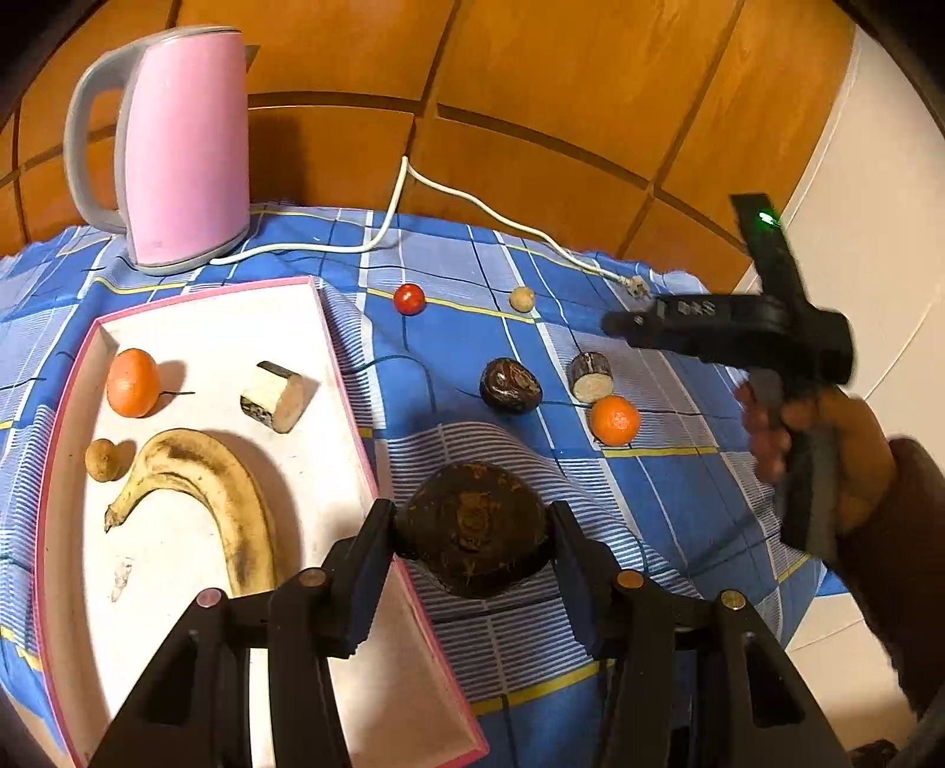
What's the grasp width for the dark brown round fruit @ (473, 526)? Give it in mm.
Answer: about 42 mm
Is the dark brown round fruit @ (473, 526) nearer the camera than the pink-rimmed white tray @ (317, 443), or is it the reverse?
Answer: the dark brown round fruit
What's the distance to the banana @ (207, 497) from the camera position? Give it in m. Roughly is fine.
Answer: about 0.13 m
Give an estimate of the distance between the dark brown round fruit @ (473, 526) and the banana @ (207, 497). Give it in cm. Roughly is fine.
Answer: about 12 cm
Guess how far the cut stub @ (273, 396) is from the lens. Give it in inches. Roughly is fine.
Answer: about 6 in
